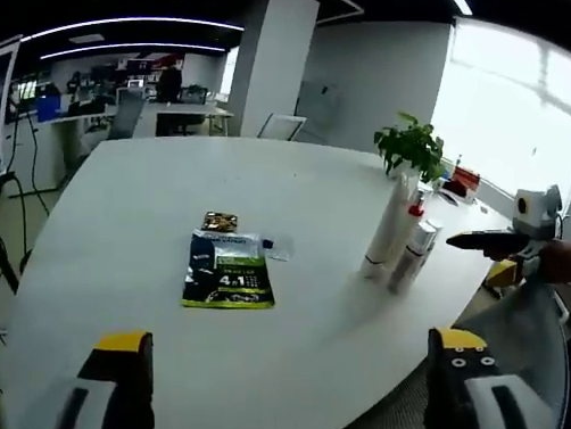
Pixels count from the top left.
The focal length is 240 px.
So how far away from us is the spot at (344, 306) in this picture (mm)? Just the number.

312

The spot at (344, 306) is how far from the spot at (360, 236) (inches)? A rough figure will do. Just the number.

9

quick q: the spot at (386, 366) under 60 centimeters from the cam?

Yes

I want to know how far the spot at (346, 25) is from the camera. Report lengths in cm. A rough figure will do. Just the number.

278

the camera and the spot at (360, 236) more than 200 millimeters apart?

Yes

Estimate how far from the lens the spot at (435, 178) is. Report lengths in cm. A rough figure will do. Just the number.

106

